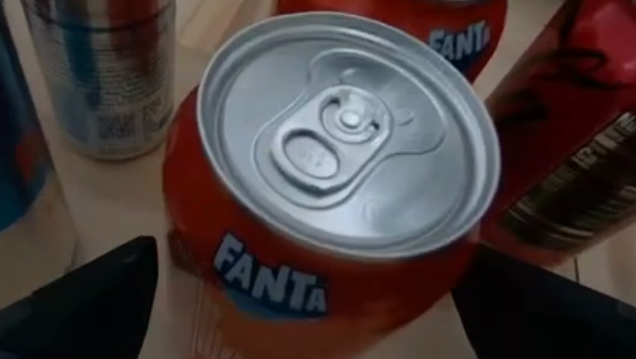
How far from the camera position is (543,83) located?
0.154 metres

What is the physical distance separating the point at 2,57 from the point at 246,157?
57 millimetres

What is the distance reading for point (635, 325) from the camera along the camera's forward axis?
2.80 inches

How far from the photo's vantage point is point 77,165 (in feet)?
0.686

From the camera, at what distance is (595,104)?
14.2 cm

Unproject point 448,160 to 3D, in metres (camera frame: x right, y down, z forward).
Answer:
(0.023, -0.003, 0.088)

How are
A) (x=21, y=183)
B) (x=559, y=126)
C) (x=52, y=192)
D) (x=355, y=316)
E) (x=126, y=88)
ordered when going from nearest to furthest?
1. (x=355, y=316)
2. (x=21, y=183)
3. (x=52, y=192)
4. (x=559, y=126)
5. (x=126, y=88)

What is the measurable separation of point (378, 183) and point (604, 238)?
0.136 meters

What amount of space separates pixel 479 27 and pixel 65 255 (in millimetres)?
146

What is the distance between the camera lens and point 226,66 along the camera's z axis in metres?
0.086

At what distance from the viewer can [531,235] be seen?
182 mm

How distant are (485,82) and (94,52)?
11.26 inches

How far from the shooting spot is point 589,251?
308mm

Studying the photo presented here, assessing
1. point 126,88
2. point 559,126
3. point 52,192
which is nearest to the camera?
point 52,192

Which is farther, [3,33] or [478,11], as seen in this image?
[478,11]

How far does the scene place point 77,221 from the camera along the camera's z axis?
0.195 m

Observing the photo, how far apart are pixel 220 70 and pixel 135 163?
14.8cm

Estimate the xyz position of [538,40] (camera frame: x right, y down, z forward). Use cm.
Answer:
(7.1, -4.5, 16.3)

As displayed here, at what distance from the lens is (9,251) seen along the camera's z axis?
0.398ft

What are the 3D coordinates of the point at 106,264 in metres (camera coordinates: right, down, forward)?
(-0.039, 0.016, 0.084)

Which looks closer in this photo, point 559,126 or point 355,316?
point 355,316

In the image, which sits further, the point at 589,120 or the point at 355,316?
the point at 589,120
